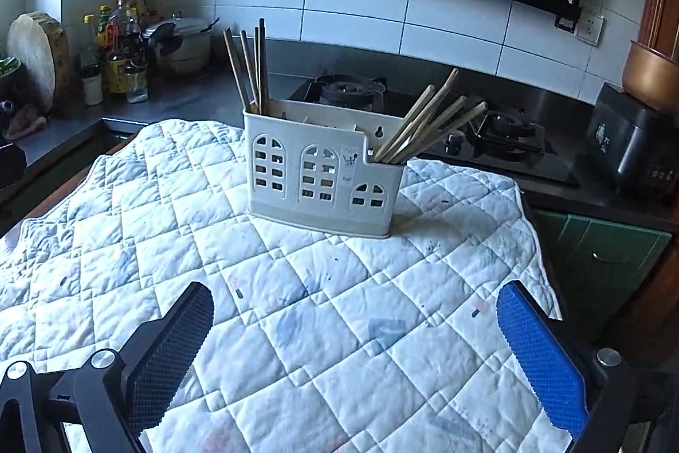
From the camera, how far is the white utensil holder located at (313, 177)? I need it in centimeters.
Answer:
~41.1 centimeters
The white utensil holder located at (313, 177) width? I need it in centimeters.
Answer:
~18.5 centimeters
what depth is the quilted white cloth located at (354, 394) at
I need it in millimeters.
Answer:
~264 millimeters
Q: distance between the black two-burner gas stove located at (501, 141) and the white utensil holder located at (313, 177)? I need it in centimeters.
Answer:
~60.5 centimeters
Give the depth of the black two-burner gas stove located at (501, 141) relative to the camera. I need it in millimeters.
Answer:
~831 millimeters
